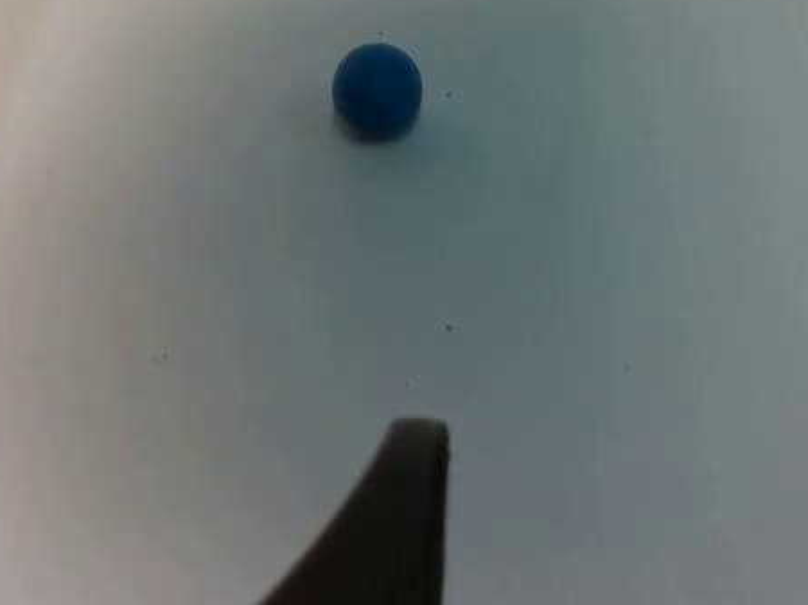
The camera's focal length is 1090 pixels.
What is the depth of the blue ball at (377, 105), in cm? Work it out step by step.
Real span ≈ 4.6 cm
Edges: (377, 43), (377, 140)
Apparent span = 140 − 43 = 97 px
Distance = focal length × real span / apparent span = 1090 × 4.6 / 97 = 51.7 cm
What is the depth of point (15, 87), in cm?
56.2
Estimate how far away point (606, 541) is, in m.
0.391
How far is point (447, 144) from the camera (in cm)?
52.4
